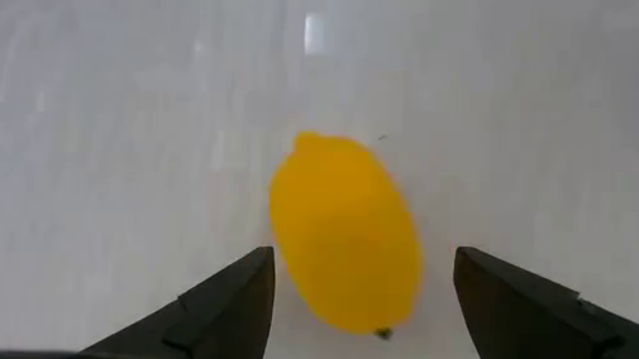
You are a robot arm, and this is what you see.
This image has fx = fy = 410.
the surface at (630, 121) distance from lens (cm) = 16.3
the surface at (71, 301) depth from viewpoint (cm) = 15.8
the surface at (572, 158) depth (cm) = 16.1
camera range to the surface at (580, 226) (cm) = 15.6
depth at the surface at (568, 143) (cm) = 16.3
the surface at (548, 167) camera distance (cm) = 16.1
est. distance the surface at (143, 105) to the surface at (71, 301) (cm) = 8.2
